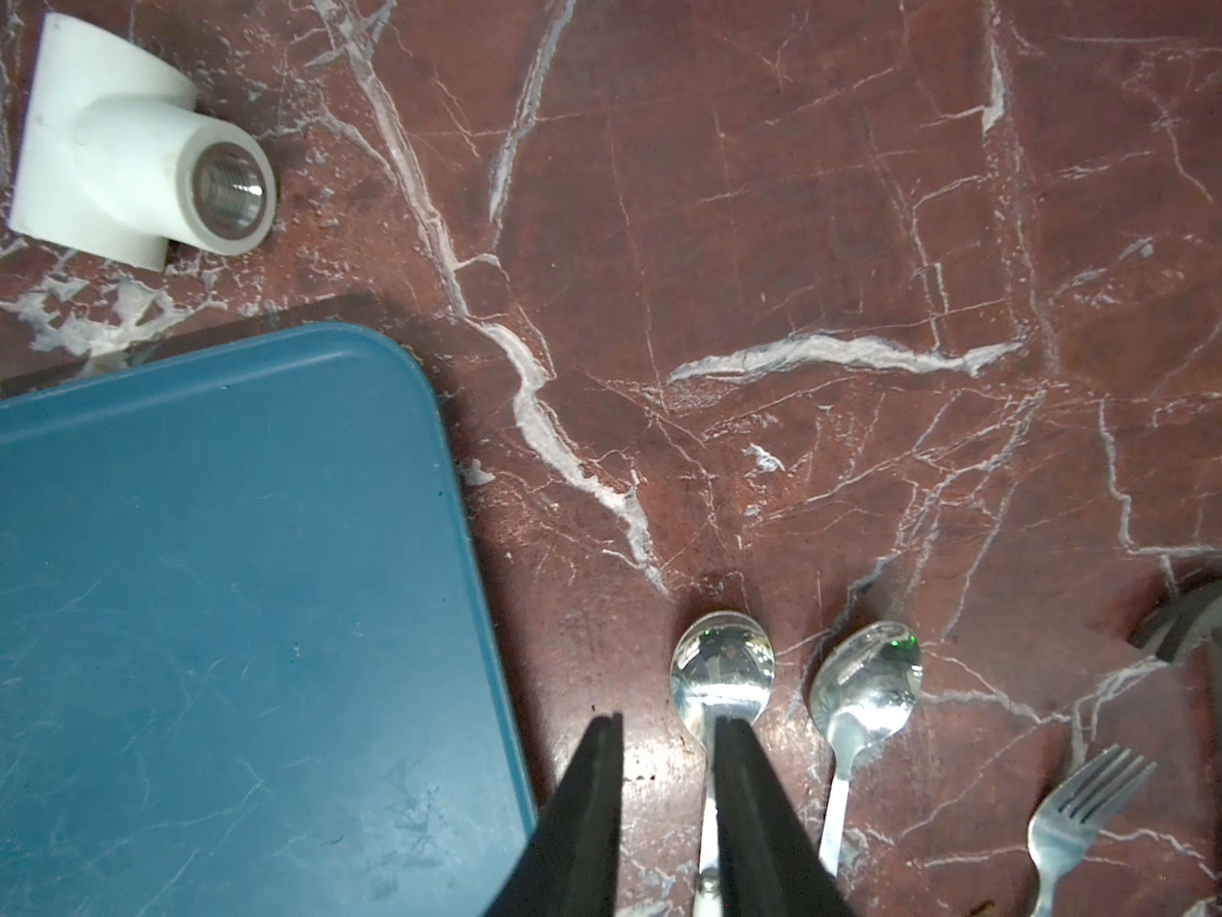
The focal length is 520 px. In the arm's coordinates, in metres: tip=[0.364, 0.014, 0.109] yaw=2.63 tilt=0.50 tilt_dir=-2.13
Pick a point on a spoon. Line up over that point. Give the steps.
Spoon: at (725, 651)
Spot straight below the gripper: (661, 609)
Error right in the image ≈ 0.020 m
Error up in the image ≈ -0.006 m
Image right, in the arm's axes = (cos(yaw), sin(yaw)) = (cos(2.63), sin(2.63)) = (-0.872, 0.490)
Image up, in the arm's axes = (-sin(yaw), cos(yaw)) = (-0.490, -0.872)
Move = error right × image right + error up × image up = 0.020 × (-0.872, 0.490) + (-0.006) × (-0.490, -0.872) = (-0.015, 0.015) m
New position = tip + move = (0.364, 0.014) + (-0.015, 0.015) = (0.349, 0.029) m
Length of the move = √((-0.015)² + 0.015²) = 0.021 m
Lined up before the move (within 0.02 m)? 0.021 ≥ 0.02, so no
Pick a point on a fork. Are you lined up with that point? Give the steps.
Fork: at (1097, 791)
Spot straight below the gripper: (661, 609)
Error right in the image ≈ 0.161 m
Error up in the image ≈ -0.061 m
Image right, in the arm's axes = (cos(yaw), sin(yaw)) = (cos(2.63), sin(2.63)) = (-0.872, 0.490)
Image up, in the arm's axes = (-sin(yaw), cos(yaw)) = (-0.490, -0.872)
Move = error right × image right + error up × image up = 0.161 × (-0.872, 0.490) + (-0.061) × (-0.490, -0.872) = (-0.111, 0.132) m
New position = tip + move = (0.364, 0.014) + (-0.111, 0.132) = (0.253, 0.146) m
Length of the move = √((-0.111)² + 0.132²) = 0.172 m
Lined up (within 0.02 m)? 0.172 ≥ 0.02, so no
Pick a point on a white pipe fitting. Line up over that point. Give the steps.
White pipe fitting: at (134, 173)
Spot straight below the gripper: (661, 609)
Error right in the image ≈ -0.156 m
Error up in the image ≈ 0.127 m
Image right, in the arm's axes = (cos(yaw), sin(yaw)) = (cos(2.63), sin(2.63)) = (-0.872, 0.490)
Image up, in the arm's axes = (-sin(yaw), cos(yaw)) = (-0.490, -0.872)
Move = error right × image right + error up × image up = -0.156 × (-0.872, 0.490) + 0.127 × (-0.490, -0.872) = (0.074, -0.187) m
New position = tip + move = (0.364, 0.014) + (0.074, -0.187) = (0.438, -0.173) m
Length of the move = √(0.074² + (-0.187)²) = 0.201 m
Lined up before the move (within 0.02 m)? 0.201 ≥ 0.02, so no
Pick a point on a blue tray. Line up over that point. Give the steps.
Blue tray: at (231, 733)
Spot straight below the gripper: (661, 609)
Error right in the image ≈ -0.152 m
Error up in the image ≈ -0.040 m
Image right, in the arm's axes = (cos(yaw), sin(yaw)) = (cos(2.63), sin(2.63)) = (-0.872, 0.490)
Image up, in the arm's axes = (-sin(yaw), cos(yaw)) = (-0.490, -0.872)
Move = error right × image right + error up × image up = -0.152 × (-0.872, 0.490) + (-0.040) × (-0.490, -0.872) = (0.152, -0.040) m
New position = tip + move = (0.364, 0.014) + (0.152, -0.040) = (0.516, -0.026) m
Length of the move = √(0.152² + (-0.040)²) = 0.157 m
Lined up before the move (within 0.02 m)? 0.157 ≥ 0.02, so no
